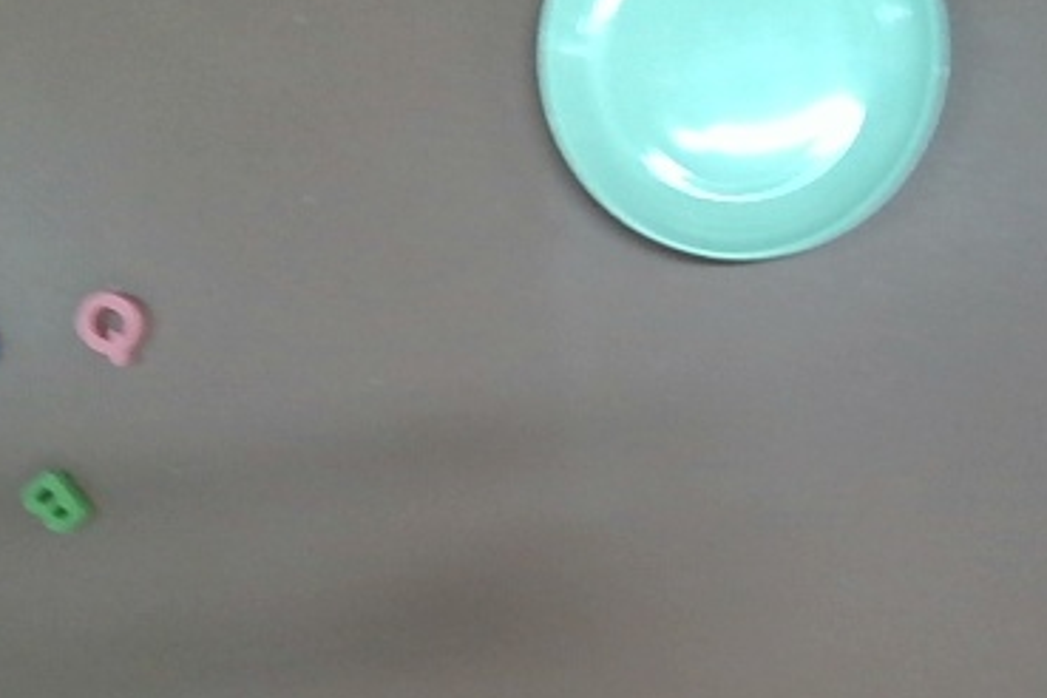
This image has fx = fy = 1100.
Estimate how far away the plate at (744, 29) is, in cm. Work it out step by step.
Actual size ≈ 20.0 cm
Opposite edges: (537, 64), (945, 40)
Size in the image = √((945 − 537)² + (64 − 40)²) = 409 px
Distance = focal length × actual size / size in the image = 1100 × 20.0 / 409 = 53.8 cm
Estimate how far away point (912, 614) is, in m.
0.602
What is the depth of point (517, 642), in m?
0.610
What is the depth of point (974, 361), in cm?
58.1
